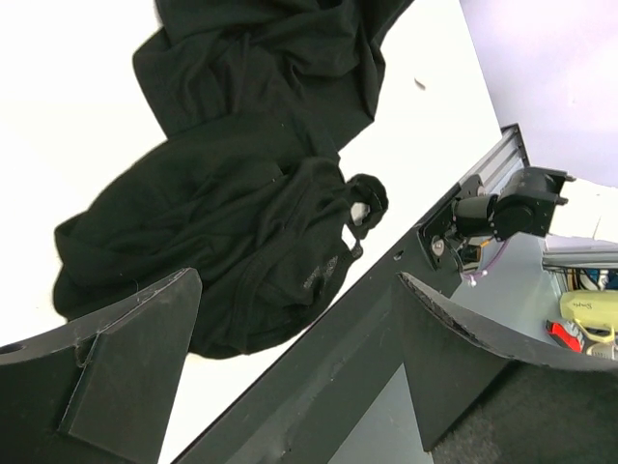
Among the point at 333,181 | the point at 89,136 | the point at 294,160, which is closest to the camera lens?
the point at 89,136

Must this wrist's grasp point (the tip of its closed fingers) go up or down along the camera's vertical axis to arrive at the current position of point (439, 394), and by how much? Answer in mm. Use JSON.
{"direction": "down", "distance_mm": 23}

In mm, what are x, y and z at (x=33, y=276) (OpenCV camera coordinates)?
(-188, 28, 257)

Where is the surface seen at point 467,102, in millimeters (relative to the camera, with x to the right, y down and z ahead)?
(276, -229, 648)

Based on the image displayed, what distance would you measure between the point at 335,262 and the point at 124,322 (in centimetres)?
23.4

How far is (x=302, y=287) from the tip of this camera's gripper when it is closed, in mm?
147

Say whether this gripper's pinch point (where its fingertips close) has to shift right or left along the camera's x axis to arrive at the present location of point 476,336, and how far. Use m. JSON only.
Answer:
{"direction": "right", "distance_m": 0.042}

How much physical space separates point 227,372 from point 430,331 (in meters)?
0.279

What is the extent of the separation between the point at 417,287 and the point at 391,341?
0.390 metres

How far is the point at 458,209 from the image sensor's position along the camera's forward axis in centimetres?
56.4

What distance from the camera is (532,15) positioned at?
64.8 cm

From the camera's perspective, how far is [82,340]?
0.080 metres

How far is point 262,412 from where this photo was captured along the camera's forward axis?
0.361 m

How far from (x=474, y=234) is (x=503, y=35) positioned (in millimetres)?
404

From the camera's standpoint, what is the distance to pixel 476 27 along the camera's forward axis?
71.2cm

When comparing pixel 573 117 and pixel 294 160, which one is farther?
pixel 573 117

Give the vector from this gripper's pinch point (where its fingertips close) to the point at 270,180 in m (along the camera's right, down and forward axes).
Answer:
(-0.023, -0.061, 0.150)

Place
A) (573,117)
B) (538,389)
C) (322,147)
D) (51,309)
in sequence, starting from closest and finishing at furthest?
(538,389) < (51,309) < (322,147) < (573,117)

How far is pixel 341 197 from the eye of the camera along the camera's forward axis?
1.112 ft

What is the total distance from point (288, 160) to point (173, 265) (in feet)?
0.439

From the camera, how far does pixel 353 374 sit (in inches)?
17.27

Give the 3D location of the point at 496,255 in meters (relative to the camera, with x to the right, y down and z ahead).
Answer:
(0.333, 0.034, 0.662)

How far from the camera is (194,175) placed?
30.0 cm

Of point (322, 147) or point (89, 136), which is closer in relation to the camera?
point (89, 136)

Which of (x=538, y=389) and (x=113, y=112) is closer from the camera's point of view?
(x=538, y=389)

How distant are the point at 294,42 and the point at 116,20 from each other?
0.506 ft

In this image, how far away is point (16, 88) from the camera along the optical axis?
0.259m
